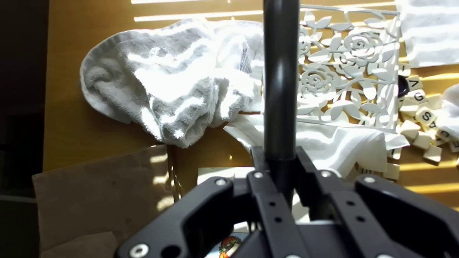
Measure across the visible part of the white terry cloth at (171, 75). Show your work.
True span ≈ 14.6 cm
Edges: (169, 26), (175, 144)
Span in pixels = sqrt((175 - 169)^2 + (144 - 26)^2) = 118 px
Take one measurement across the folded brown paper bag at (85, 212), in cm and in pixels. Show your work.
True span ≈ 16.6 cm
Edges: (38, 224), (172, 192)
Span in pixels = sqrt((172 - 38)^2 + (224 - 192)^2) = 138 px
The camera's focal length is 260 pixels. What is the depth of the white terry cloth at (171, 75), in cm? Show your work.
Depth = focal length * true span / span in pixels = 260 * 14.6 / 118 = 32.2 cm
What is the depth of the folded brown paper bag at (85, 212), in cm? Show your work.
Depth = focal length * true span / span in pixels = 260 * 16.6 / 138 = 31.3 cm
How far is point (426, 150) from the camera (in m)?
0.326
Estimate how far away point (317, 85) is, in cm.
31.6
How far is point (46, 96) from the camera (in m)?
0.351
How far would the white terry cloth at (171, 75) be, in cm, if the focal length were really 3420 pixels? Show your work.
Depth = focal length * true span / span in pixels = 3420 * 14.6 / 118 = 423.2 cm
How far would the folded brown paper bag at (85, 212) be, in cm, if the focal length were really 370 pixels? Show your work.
Depth = focal length * true span / span in pixels = 370 * 16.6 / 138 = 44.5 cm
